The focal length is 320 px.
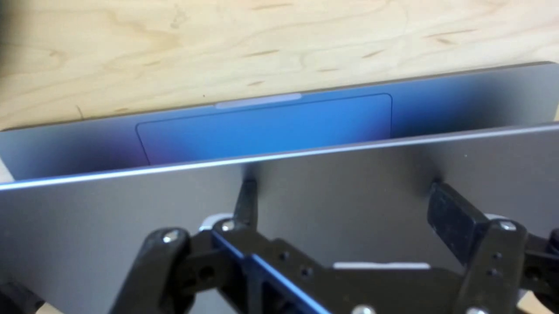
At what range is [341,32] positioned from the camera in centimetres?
18.3

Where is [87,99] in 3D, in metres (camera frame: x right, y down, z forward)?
(-0.124, -0.037, 0.203)

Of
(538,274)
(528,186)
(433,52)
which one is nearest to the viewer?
(538,274)

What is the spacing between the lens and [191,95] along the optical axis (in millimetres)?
201

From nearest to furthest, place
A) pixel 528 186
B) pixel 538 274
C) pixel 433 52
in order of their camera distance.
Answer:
1. pixel 538 274
2. pixel 528 186
3. pixel 433 52

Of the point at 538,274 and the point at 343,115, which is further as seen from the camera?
the point at 343,115

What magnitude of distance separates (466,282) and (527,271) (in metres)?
0.06

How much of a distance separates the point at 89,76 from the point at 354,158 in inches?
6.57

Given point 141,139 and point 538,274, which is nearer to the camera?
point 538,274

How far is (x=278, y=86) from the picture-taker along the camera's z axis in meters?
0.20

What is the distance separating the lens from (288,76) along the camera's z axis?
195 mm

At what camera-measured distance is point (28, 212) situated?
0.16 meters

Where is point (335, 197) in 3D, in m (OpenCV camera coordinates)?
(0.027, 0.020, 0.161)

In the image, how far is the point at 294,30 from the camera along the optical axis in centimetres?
18.3

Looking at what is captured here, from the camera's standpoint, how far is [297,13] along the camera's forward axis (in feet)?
0.59

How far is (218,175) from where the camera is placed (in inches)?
6.02

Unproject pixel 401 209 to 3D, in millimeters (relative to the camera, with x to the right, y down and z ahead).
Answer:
(62, 26, 166)

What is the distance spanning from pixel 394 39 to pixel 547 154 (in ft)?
0.31

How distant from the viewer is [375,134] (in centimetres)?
20.4

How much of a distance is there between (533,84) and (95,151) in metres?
0.27

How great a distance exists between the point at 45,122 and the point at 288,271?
8.22 inches

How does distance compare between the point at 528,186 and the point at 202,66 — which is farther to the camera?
the point at 202,66

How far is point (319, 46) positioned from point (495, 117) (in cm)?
11.8
